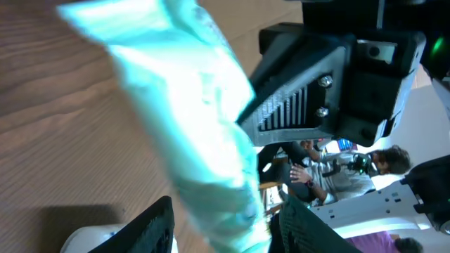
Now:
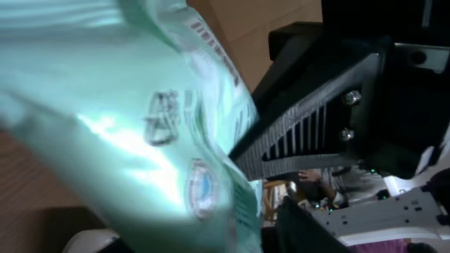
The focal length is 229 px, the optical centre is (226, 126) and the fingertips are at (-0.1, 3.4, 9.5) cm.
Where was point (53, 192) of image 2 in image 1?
[51, 191]
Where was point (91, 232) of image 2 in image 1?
[90, 228]
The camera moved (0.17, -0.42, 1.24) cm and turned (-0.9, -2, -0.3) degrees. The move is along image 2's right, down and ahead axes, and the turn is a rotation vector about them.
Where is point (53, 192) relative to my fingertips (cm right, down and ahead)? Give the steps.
Match in image 1: (51, 191)
Lens distortion: small, but the point shifts too little to triangulate reliably
Estimated depth ≈ 22.0 cm
Right of the camera ≈ -16.9 cm
Down from the camera ≈ 6.5 cm
From the fingertips = (right, down, depth) - fingertips = (-16.9, 6.5, 22.0) - (-0.1, 3.4, 9.5) = (-16.8, 3.1, 12.5) cm
If I closed now, would that point be between the fingertips? no
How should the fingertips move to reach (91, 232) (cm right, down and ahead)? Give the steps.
Match in image 1: (90, 228)
Lens distortion: small
Corrected for the turn = (90, 228) rotated by (0.9, 2, 0.3) degrees = (101, 221)
Shift in y = 221 - 232 = -11 px
Pixels from centre = 221 - 126 = 95 px
Depth = (focal length * move down - pixels from centre * move ahead) / shift = (229 * (-0.42) - 95 * 1.24) / (-11) = (-96.18 - 117.8) / (-11) = -213.98 / (-11) = 19.5 cm
Right of the camera ≈ -11.7 cm
Down from the camera ≈ 9.1 cm
From the fingertips = (right, down, depth) - fingertips = (-11.7, 9.1, 19.5) - (-0.1, 3.4, 9.5) = (-11.6, 5.7, 10.0) cm
If I closed now, would that point be between the fingertips? no
